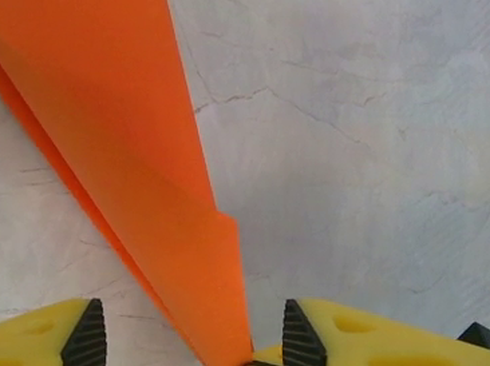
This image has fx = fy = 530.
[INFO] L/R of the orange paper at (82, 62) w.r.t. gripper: Left
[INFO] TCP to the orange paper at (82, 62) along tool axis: 0.093 m
